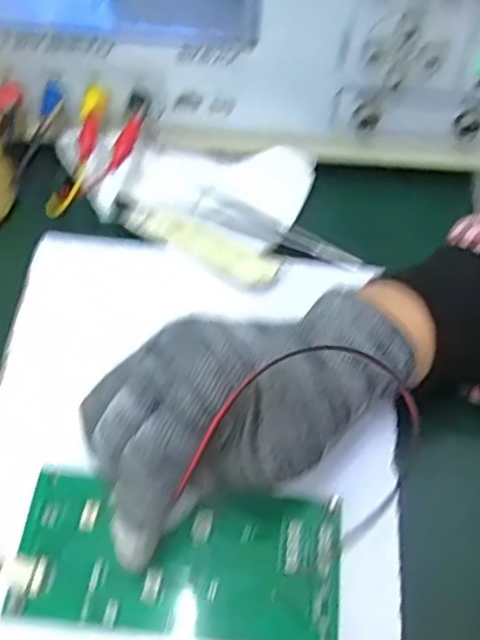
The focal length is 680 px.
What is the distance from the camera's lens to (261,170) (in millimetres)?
416

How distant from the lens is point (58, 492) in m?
0.29

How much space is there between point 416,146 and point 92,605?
12.26 inches

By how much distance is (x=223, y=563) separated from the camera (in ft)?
0.92

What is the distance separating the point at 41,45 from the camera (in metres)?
0.39

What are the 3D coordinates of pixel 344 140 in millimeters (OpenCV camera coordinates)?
(63, -108, 414)

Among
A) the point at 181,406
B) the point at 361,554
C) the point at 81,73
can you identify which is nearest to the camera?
the point at 181,406

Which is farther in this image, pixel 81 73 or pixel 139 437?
pixel 81 73

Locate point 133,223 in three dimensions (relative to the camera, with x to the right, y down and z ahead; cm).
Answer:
(-6.0, -5.5, 38.9)

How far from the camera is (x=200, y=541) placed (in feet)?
0.93

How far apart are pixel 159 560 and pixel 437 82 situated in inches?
11.49

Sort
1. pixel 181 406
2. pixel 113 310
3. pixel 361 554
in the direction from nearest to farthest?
pixel 181 406 → pixel 361 554 → pixel 113 310

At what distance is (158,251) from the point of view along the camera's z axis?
14.81 inches

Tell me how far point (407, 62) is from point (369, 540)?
0.25 m

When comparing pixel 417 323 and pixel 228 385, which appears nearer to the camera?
pixel 228 385

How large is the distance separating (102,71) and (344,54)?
0.14m

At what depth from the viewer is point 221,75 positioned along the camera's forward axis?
1.283ft

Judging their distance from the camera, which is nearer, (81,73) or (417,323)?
(417,323)

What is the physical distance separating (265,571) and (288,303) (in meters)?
0.14

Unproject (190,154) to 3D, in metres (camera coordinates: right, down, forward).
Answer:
(-0.030, -0.099, 0.412)

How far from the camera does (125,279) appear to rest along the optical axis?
36.7 cm

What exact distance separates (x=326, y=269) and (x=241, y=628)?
0.636ft

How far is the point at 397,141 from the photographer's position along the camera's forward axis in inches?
16.23
